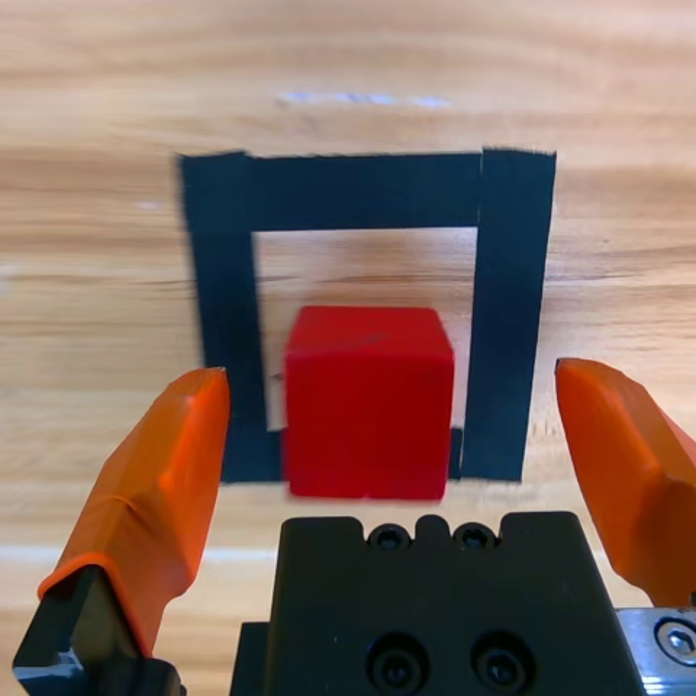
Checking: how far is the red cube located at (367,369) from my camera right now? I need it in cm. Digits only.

13.1

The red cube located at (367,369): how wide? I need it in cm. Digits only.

3.8

